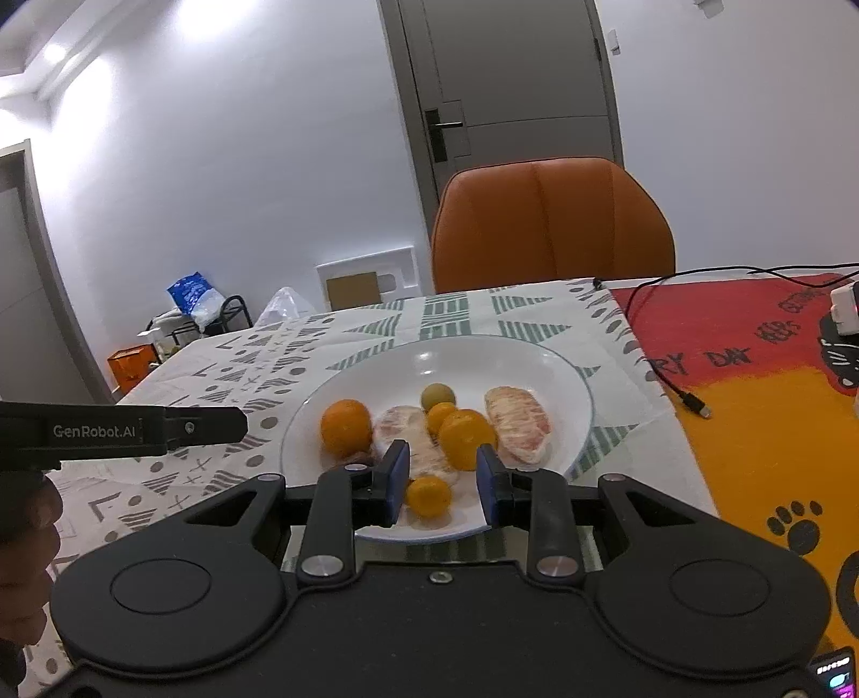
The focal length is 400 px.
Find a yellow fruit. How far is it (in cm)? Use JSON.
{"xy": [466, 430], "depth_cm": 23.9}
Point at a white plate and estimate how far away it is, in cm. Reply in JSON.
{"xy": [472, 364], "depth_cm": 32.4}
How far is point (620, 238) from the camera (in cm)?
71.0
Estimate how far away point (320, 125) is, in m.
1.478
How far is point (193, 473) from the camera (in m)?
0.297
